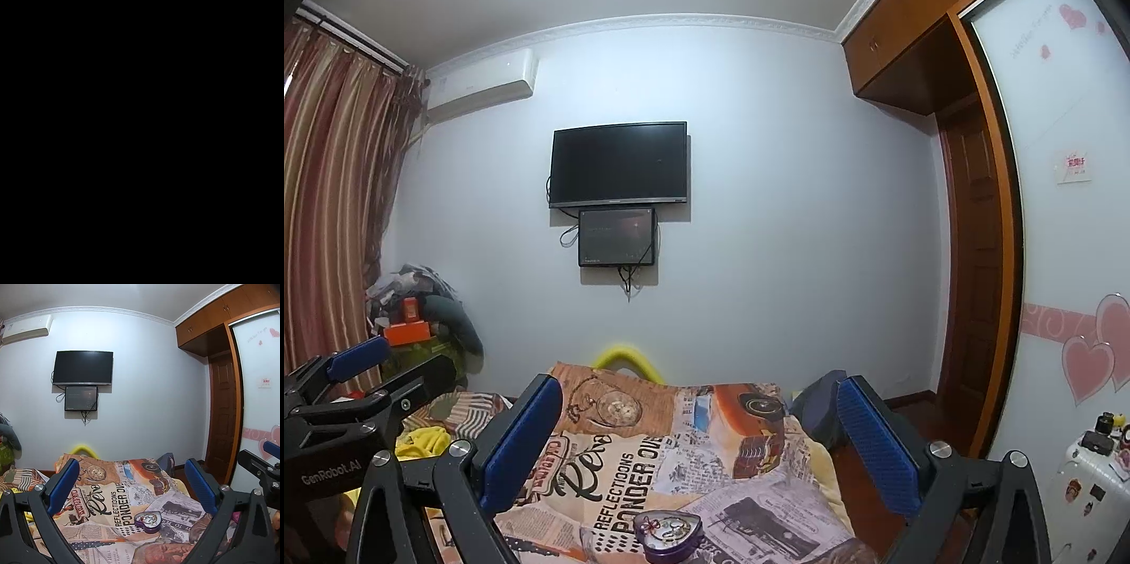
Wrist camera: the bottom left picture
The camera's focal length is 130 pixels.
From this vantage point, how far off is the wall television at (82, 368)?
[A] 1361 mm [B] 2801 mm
A

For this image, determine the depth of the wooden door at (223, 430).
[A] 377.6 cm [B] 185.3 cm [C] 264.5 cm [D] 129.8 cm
B

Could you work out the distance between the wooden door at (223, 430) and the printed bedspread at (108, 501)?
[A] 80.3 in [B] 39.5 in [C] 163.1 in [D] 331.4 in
A

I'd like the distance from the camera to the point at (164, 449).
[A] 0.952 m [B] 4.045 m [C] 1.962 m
C

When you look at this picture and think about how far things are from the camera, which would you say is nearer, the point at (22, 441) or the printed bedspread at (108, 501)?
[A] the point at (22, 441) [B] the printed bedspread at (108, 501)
B

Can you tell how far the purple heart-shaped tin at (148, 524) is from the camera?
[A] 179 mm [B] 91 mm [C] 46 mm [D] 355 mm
D

